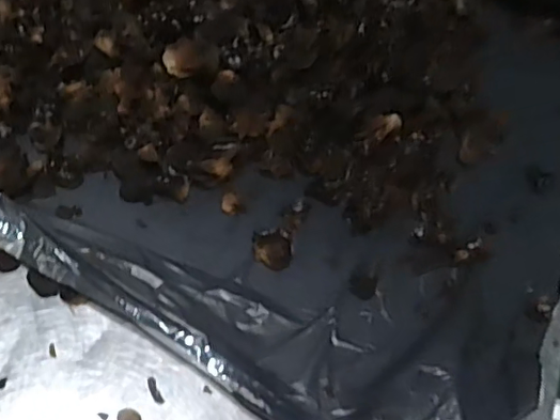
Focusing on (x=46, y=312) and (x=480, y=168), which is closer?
(x=46, y=312)

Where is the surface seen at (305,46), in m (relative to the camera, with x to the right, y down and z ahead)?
(0.022, -0.180, 0.747)

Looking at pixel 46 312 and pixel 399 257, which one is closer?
pixel 46 312

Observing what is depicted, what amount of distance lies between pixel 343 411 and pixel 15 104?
0.49 metres

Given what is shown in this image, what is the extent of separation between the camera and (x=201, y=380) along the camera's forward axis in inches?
22.34

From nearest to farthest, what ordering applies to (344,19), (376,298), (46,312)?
(46,312), (376,298), (344,19)

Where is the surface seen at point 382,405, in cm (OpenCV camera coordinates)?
(9.2, 18.2, 58.1)

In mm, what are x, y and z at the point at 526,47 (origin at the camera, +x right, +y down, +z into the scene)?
(302, -199, 902)

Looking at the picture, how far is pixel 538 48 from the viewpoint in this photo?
918 millimetres

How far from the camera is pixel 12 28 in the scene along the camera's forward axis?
0.71 metres

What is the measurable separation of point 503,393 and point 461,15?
51.3cm

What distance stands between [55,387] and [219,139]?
1.058 feet

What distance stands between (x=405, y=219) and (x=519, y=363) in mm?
184

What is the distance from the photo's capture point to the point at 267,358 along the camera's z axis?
594 millimetres

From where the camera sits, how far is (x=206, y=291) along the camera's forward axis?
612mm

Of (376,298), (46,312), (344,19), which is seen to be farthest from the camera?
(344,19)

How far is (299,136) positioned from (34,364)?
15.16 inches

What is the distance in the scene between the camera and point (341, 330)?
2.058ft

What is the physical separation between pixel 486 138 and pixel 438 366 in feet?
1.02

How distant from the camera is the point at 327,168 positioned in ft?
2.38

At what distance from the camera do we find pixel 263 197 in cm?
69.6

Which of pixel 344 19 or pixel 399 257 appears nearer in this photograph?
pixel 399 257

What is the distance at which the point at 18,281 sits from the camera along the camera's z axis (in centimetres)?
58.5
